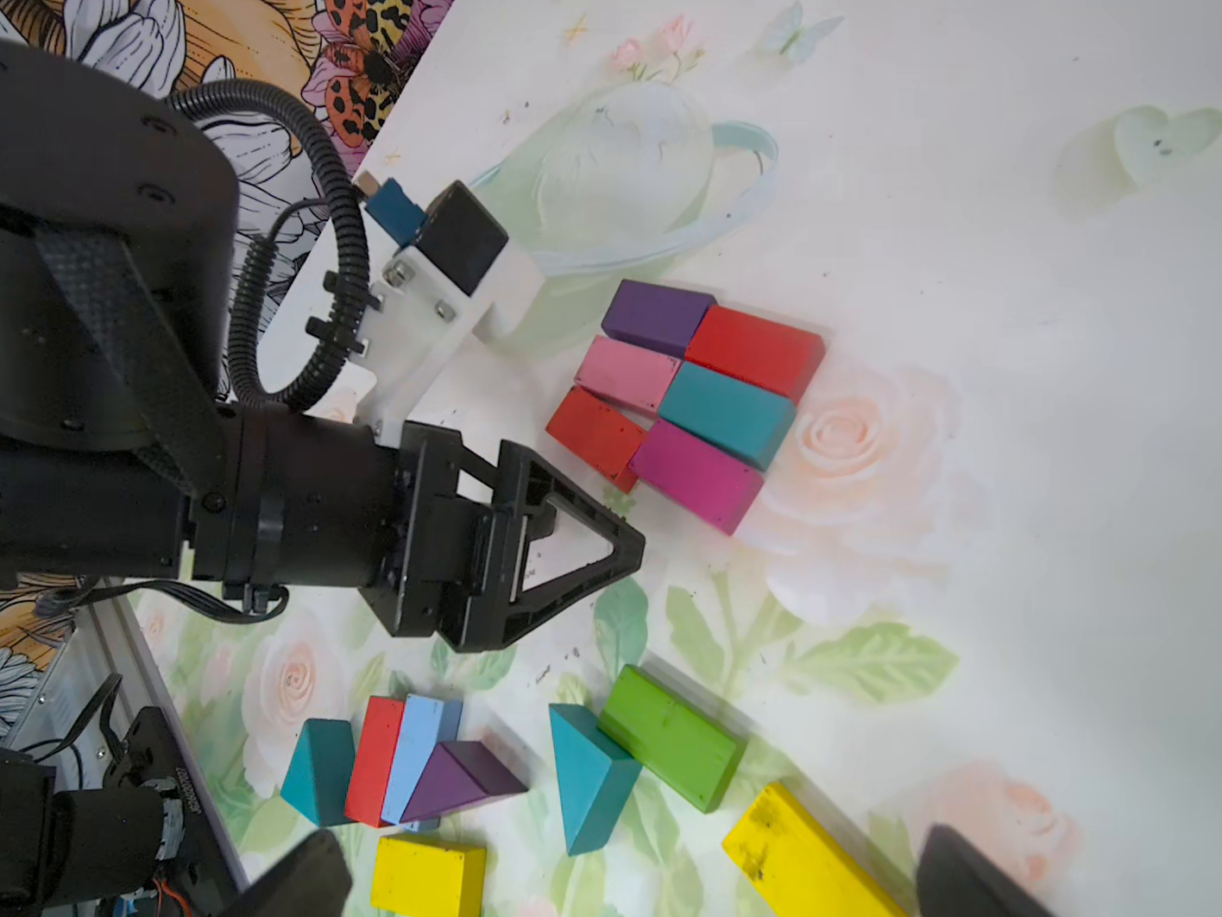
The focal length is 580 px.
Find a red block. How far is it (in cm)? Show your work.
Pixel: (750, 349)
Edge pixels: (743, 381), (768, 320)
Size in the image = sqrt((768 - 743)^2 + (381 - 320)^2) = 66 px
True size ≈ 3.0 cm
Depth = focal length * true size / size in the image = 580 * 3.0 / 66 = 26.4 cm
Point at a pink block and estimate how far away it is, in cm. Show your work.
Pixel: (709, 482)
Edge pixels: (644, 441), (749, 506)
Size in the image = sqrt((749 - 644)^2 + (506 - 441)^2) = 123 px
True size ≈ 6.1 cm
Depth = focal length * true size / size in the image = 580 * 6.1 / 123 = 28.8 cm
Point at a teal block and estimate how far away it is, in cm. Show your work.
Pixel: (601, 769)
Edge pixels: (558, 780), (640, 771)
Size in the image = sqrt((640 - 558)^2 + (780 - 771)^2) = 82 px
True size ≈ 3.5 cm
Depth = focal length * true size / size in the image = 580 * 3.5 / 82 = 24.8 cm
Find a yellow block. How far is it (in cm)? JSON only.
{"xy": [830, 902], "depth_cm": 19.8}
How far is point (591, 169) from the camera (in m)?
0.386
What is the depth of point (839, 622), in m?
0.235
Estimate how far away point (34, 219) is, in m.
0.111
